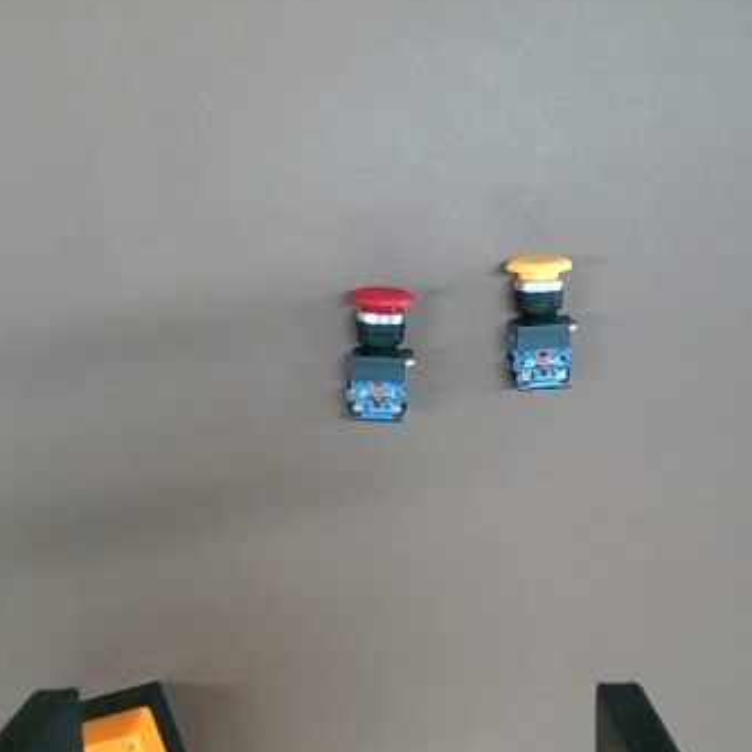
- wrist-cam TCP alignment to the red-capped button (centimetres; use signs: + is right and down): [0.1, -6.8]
